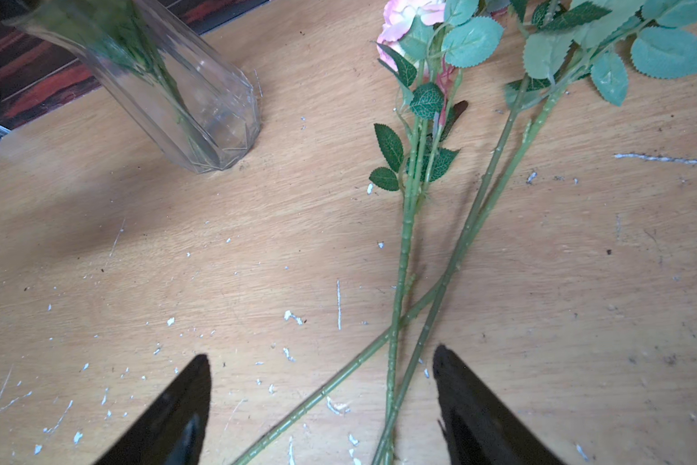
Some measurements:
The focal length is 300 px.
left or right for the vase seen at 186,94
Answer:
left
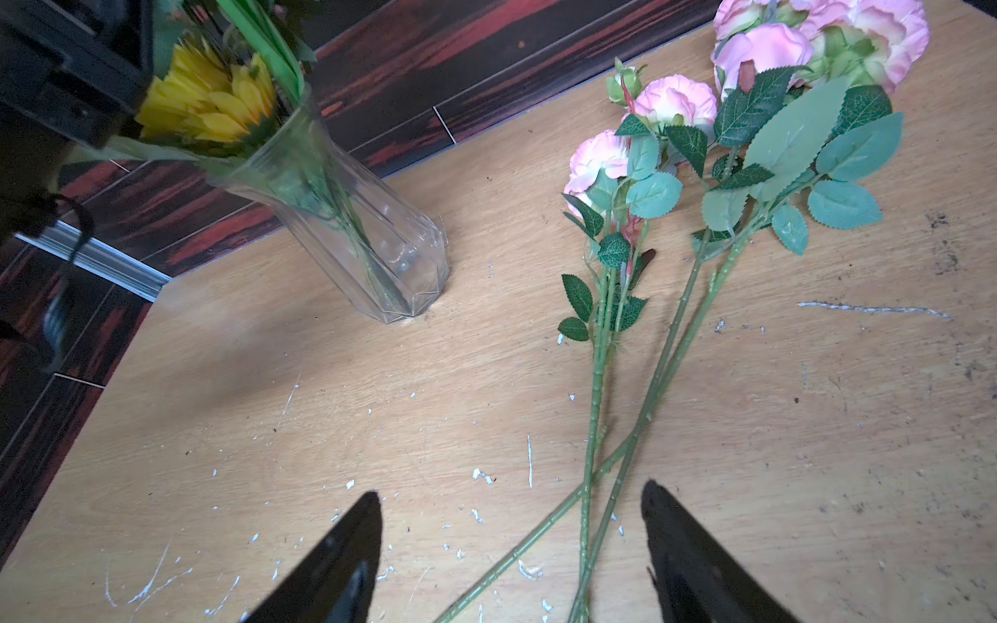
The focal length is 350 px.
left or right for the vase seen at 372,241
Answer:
left
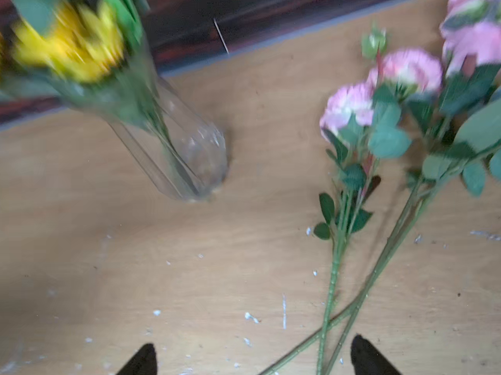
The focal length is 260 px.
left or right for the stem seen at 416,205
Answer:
right
